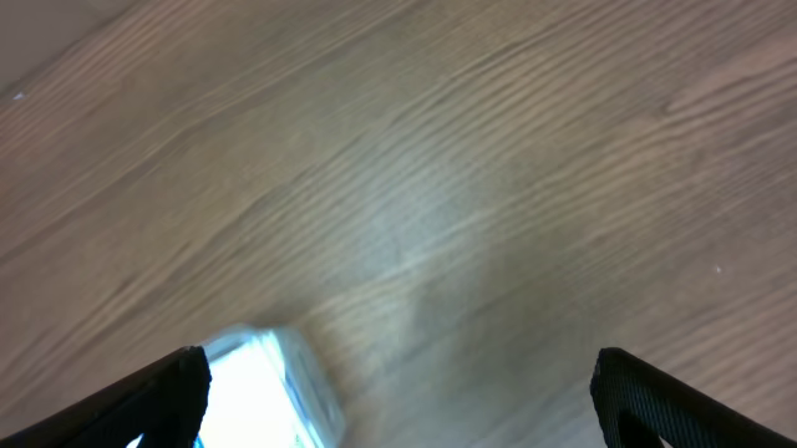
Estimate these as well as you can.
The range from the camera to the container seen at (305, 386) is 14.5 in.
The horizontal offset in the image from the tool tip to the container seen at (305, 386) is 3.3 in left.
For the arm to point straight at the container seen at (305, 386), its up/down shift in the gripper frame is 8.6 in down.
